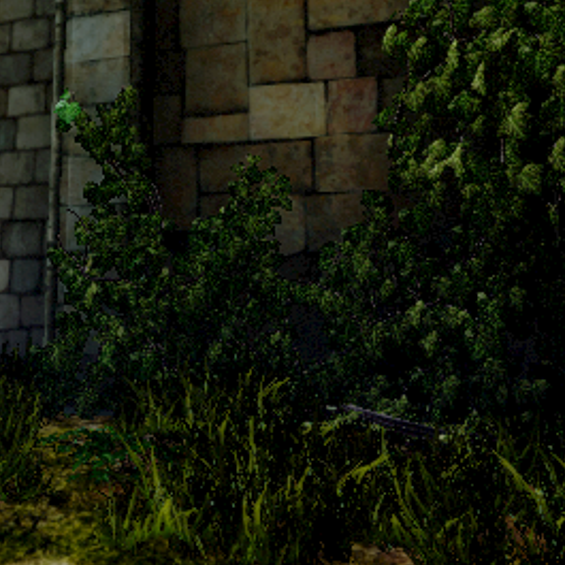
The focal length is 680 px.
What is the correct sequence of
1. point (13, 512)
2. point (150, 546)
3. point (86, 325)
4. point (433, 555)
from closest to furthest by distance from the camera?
1. point (433, 555)
2. point (150, 546)
3. point (13, 512)
4. point (86, 325)

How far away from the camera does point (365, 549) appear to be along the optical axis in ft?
9.50

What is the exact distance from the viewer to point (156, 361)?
4417mm

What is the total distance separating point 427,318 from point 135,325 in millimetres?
1938

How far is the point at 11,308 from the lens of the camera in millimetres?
5638

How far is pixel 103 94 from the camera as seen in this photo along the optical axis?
199 inches

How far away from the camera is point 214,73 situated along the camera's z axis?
5431 millimetres

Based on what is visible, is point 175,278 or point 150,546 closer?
point 150,546

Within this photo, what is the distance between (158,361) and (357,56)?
274 centimetres

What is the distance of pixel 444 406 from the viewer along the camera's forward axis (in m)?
4.74

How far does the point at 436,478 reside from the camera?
3098 mm

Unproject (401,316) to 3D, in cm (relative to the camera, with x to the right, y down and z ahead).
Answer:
(74, 19, 481)

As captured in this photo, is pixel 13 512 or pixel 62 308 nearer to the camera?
pixel 13 512

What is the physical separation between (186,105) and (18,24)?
1896mm

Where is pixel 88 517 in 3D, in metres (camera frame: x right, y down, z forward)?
(-0.86, 1.00, 3.03)

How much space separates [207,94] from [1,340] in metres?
2.73

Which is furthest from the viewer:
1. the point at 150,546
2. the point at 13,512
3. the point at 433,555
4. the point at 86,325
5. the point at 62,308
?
the point at 62,308

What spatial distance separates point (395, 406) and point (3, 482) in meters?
2.42

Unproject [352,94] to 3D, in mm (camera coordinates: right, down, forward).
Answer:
(507, -1448, 5238)

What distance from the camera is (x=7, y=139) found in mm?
5710

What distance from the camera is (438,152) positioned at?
16.1 ft

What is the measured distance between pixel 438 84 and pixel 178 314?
2.44 metres
